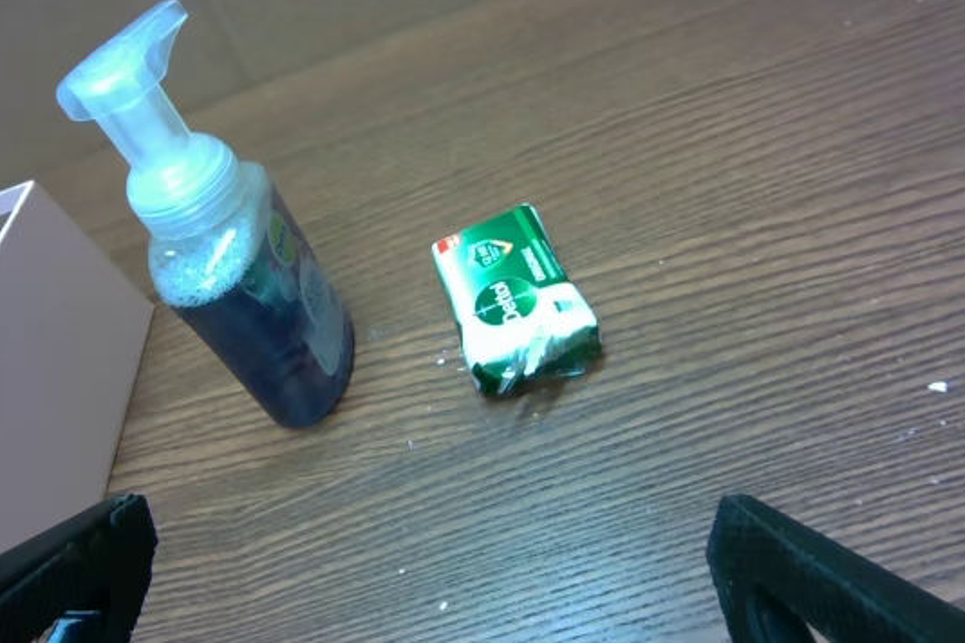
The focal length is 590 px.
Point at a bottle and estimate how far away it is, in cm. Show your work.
Pixel: (237, 275)
Opposite edges: (112, 41), (316, 421)
Size in pixels = √((316 − 112)² + (421 − 41)²) = 431 px
Physical size ≈ 16.9 cm
Depth = focal length × physical size / size in pixels = 590 × 16.9 / 431 = 23.1 cm
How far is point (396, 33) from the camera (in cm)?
53.8
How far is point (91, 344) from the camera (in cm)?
29.2
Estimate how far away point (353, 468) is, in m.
0.256
